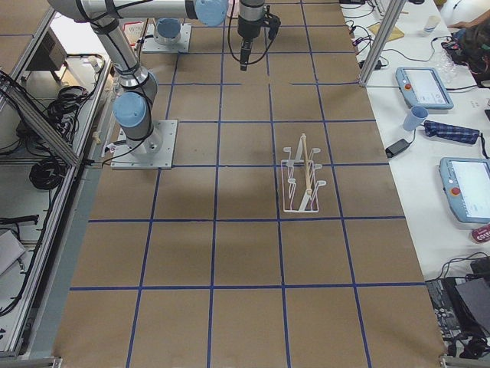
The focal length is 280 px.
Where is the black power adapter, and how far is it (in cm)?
(402, 143), 130.2 cm
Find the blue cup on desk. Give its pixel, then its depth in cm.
(416, 115), 130.3 cm
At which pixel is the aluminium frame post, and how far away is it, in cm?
(393, 15), 109.8 cm
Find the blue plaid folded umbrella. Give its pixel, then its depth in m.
(434, 129), 1.325 m
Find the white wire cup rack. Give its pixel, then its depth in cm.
(299, 185), 112.6 cm
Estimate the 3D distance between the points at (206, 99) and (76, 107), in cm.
141.2
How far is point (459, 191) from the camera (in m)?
1.151
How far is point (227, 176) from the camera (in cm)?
115.3
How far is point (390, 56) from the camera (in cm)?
163.3
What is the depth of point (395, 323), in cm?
88.6
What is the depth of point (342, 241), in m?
1.016
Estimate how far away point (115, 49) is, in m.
0.946
